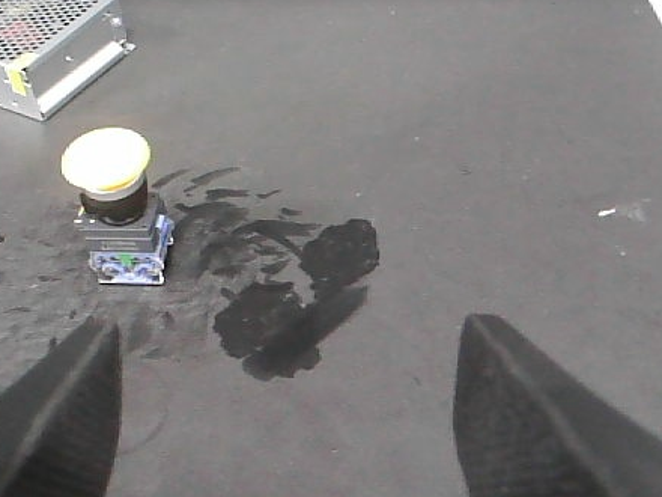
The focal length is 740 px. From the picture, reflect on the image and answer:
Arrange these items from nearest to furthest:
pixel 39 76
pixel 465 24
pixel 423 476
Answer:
pixel 423 476 < pixel 39 76 < pixel 465 24

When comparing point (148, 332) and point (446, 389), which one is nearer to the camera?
point (446, 389)

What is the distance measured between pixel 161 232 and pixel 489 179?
182mm

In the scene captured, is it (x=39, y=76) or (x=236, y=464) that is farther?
(x=39, y=76)

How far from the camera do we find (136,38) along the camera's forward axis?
0.53m

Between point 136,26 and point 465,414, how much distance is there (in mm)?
487

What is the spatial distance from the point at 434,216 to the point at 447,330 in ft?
0.24

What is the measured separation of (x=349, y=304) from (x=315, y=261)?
3.3cm

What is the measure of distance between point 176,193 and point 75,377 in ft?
1.07

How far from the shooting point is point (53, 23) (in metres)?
0.47

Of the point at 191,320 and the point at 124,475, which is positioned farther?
the point at 191,320

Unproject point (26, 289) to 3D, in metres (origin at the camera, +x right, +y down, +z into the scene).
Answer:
(-0.152, 0.021, 0.368)

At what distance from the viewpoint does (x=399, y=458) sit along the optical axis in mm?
308

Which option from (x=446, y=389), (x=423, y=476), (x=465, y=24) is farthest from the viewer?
(x=465, y=24)

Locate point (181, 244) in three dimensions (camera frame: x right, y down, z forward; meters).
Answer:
(-0.078, -0.002, 0.387)

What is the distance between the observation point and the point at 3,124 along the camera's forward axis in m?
0.46

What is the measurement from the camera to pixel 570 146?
1.421ft

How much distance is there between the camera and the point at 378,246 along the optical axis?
0.39 m

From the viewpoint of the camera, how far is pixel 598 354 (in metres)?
0.34

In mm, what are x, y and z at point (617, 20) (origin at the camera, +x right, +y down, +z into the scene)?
(200, -160, 524)

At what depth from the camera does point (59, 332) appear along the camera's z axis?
0.35m

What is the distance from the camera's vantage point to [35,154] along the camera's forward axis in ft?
1.44

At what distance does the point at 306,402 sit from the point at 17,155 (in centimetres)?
24.3
